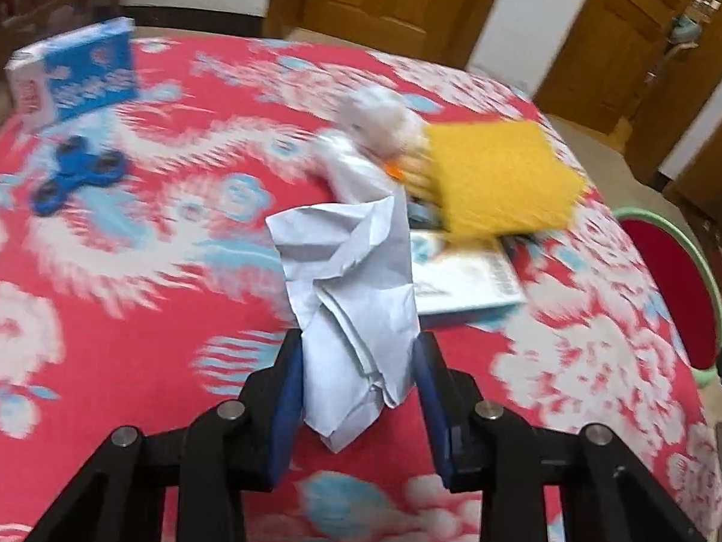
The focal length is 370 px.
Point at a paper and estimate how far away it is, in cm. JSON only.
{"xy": [344, 256], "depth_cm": 11.4}
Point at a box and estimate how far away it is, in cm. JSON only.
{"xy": [87, 66], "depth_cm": 19.7}
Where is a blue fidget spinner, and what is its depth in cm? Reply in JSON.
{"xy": [77, 167], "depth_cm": 17.7}
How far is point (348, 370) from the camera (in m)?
0.115
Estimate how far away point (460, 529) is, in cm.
12.3
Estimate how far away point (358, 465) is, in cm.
13.5
